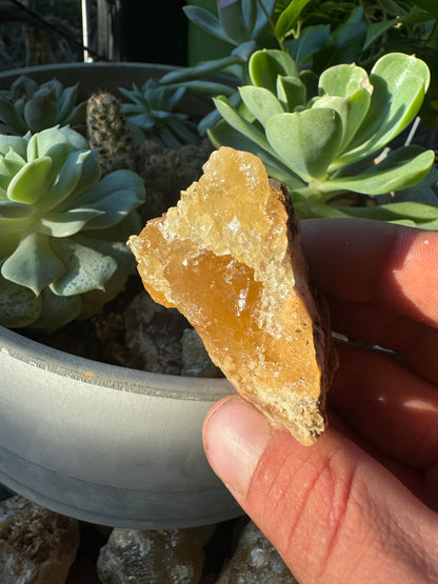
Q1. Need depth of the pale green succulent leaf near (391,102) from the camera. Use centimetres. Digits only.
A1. 29.9

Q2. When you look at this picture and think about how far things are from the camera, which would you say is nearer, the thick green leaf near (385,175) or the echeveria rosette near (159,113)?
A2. thick green leaf

